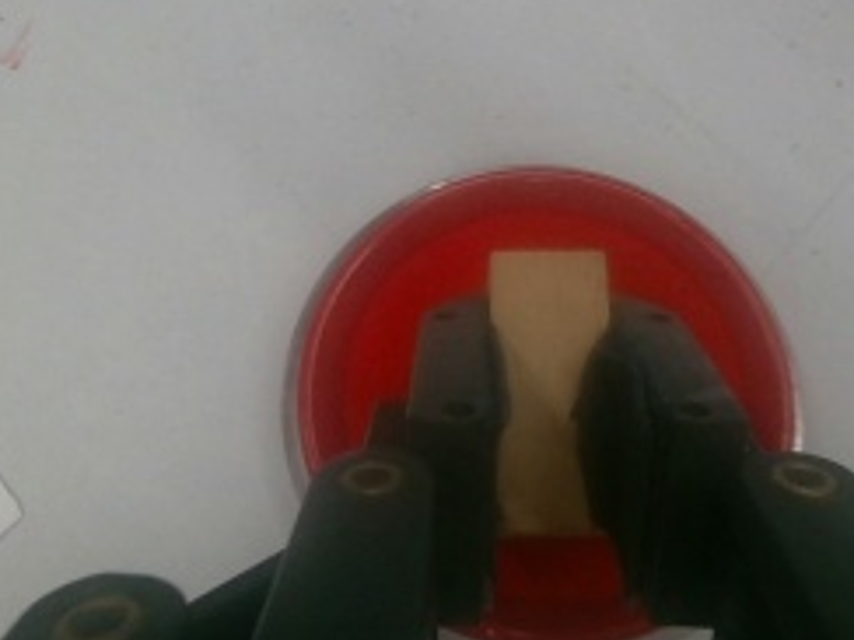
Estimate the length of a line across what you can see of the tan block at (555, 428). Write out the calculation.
Real size: about 3.5 cm
Edges: (546, 253), (561, 535)
Size in the image = sqrt((561 - 546)^2 + (535 - 253)^2) = 282 px
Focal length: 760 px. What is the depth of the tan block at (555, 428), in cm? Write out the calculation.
Depth = focal length * real size / size in the image = 760 * 3.5 / 282 = 9.4 cm
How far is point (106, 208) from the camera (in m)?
0.14
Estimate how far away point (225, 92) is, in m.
0.15
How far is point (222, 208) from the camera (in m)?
0.14
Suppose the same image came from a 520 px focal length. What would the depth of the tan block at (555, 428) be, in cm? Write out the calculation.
Depth = focal length * real size / size in the image = 520 * 3.5 / 282 = 6.5 cm
